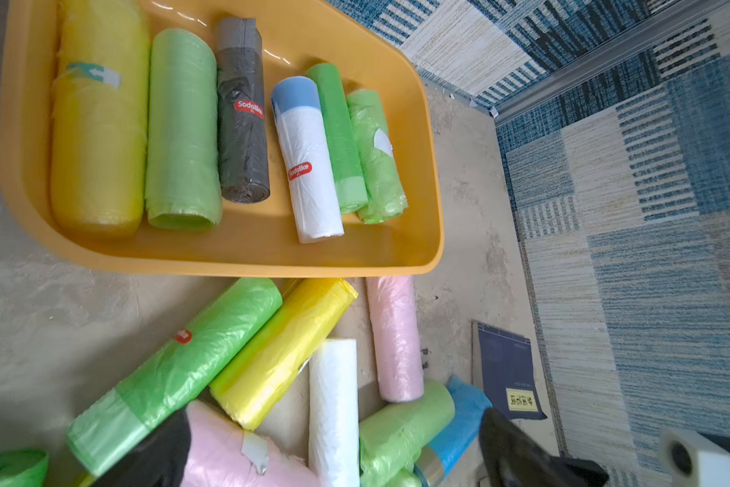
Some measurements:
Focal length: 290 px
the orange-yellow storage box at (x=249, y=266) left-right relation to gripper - left
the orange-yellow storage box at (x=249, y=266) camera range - 19.2 centimetres
